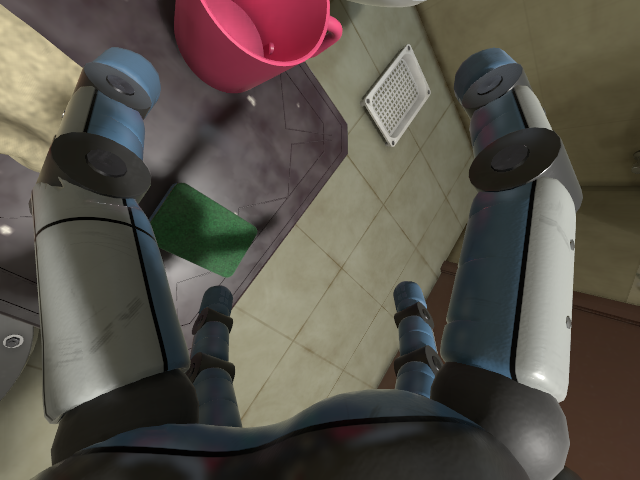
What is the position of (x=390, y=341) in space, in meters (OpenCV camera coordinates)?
(0.316, 0.455, 1.225)

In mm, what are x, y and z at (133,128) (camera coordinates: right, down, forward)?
(-48, -29, 71)

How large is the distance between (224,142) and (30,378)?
26.56 inches

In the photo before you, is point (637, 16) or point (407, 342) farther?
point (637, 16)

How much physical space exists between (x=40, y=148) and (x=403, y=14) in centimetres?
116.8

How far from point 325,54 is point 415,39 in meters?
0.438

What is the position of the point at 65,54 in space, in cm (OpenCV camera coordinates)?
(-20.8, -15.2, 22.3)

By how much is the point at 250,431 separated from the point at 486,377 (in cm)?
3.7

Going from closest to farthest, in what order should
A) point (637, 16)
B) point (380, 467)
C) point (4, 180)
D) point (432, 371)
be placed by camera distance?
point (380, 467) < point (432, 371) < point (4, 180) < point (637, 16)

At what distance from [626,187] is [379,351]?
3.863 ft

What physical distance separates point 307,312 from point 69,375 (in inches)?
36.42

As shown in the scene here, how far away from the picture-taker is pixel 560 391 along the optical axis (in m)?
0.042

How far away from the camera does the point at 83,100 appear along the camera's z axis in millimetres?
65

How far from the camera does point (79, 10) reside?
0.224m

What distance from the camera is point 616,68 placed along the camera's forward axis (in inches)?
32.32

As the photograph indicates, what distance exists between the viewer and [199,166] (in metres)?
0.293

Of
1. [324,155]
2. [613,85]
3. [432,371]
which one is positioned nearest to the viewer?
[432,371]

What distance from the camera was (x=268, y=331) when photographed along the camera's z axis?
0.859 meters

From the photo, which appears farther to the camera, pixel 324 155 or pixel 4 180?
pixel 324 155

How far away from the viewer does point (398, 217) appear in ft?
3.684

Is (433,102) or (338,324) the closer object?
(338,324)

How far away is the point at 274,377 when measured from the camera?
90.0cm

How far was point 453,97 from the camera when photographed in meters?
1.193
